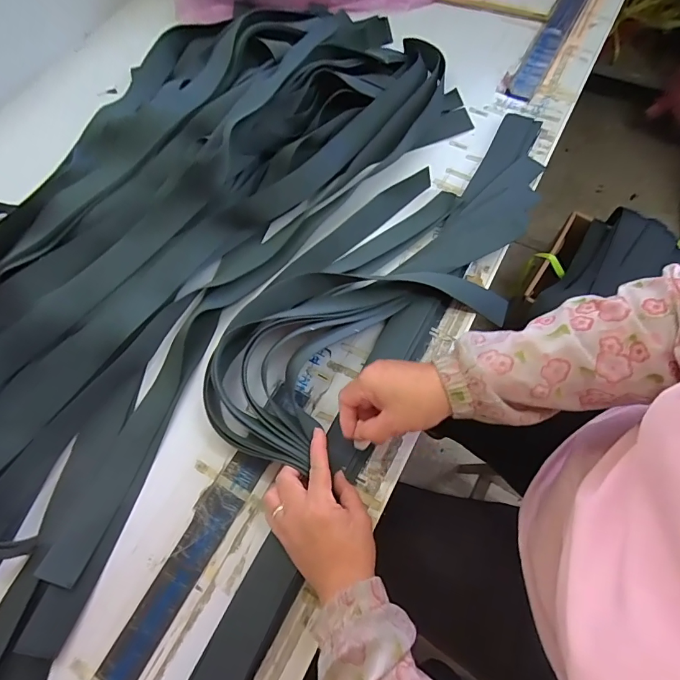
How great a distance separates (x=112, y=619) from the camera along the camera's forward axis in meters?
0.40

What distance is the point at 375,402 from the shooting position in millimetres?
382

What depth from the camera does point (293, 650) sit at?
388 mm

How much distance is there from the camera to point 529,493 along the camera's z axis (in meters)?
0.43

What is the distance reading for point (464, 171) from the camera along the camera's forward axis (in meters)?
0.62

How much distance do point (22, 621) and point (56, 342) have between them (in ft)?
0.92

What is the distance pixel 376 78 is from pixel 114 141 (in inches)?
14.95

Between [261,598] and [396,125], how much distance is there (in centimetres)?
70.8

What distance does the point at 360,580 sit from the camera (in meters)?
0.34

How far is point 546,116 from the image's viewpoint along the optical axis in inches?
25.48

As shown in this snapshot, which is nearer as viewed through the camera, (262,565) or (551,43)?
(262,565)

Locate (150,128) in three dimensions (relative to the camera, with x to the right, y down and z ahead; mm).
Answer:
(-245, -274, 532)

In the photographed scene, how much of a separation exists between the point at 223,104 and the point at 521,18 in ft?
1.88

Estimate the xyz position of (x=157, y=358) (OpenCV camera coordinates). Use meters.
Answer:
(-0.224, 0.023, 0.506)

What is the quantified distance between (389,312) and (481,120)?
38.8 centimetres

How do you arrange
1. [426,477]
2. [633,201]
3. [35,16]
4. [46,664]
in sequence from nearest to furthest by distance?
1. [46,664]
2. [35,16]
3. [426,477]
4. [633,201]

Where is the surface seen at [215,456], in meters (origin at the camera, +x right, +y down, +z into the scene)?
(-0.140, 0.132, 0.465)

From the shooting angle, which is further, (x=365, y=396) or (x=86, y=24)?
(x=86, y=24)

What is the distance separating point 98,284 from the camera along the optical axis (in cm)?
49.9

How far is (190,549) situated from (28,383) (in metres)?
0.26

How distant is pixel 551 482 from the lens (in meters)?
0.42

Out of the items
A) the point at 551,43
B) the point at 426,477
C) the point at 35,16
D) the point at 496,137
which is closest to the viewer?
the point at 496,137

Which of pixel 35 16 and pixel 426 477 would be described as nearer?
pixel 35 16
